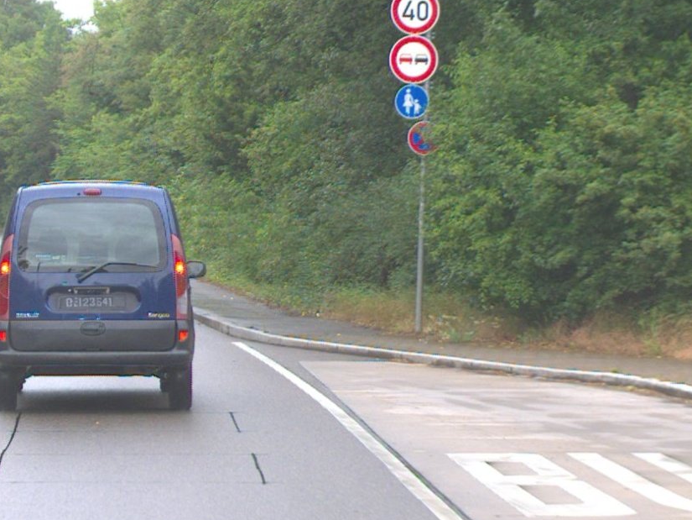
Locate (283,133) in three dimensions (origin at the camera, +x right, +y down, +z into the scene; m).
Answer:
(-1.28, -2.56, 58.91)

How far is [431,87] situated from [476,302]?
111 inches

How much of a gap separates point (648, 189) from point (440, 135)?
14.2ft

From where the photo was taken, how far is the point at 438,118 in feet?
124

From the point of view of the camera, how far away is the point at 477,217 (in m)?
33.8

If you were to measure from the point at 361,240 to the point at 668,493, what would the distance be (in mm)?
28926

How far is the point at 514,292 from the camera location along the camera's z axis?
34.3 m

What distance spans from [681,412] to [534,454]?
4407mm

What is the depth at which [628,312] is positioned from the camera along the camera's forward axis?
3281 centimetres

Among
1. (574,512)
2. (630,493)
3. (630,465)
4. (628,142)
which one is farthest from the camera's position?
(628,142)

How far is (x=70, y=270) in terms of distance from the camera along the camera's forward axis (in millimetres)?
21964

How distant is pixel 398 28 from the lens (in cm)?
4322

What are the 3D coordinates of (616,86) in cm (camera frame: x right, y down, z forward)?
(315, -201, 3369)

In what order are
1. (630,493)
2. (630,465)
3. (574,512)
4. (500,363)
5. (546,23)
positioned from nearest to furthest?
(574,512), (630,493), (630,465), (500,363), (546,23)

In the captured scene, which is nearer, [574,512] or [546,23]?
[574,512]

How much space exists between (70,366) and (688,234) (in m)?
10.7

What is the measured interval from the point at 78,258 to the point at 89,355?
30.2 inches

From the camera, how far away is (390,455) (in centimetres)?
1876

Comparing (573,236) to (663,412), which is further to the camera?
(573,236)

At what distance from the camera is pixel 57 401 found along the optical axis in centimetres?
2380

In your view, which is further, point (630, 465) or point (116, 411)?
point (116, 411)

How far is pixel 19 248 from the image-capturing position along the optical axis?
72.3ft

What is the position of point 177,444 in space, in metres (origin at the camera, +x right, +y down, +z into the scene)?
(-1.14, 1.24, 19.40)
